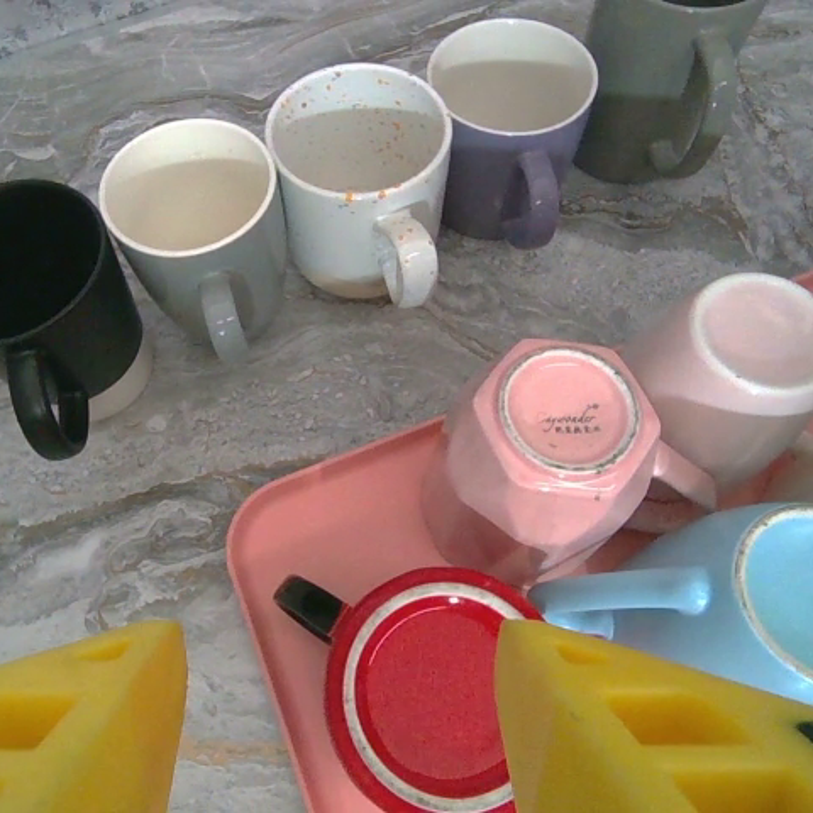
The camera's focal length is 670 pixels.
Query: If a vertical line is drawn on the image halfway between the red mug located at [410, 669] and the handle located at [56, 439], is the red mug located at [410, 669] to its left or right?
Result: Right.
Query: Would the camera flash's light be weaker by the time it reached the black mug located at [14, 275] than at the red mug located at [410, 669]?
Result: Yes.
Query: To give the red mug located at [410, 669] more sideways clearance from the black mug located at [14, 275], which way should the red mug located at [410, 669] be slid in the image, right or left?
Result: Right.
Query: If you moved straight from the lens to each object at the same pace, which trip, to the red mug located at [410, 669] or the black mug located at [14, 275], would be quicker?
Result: The red mug.
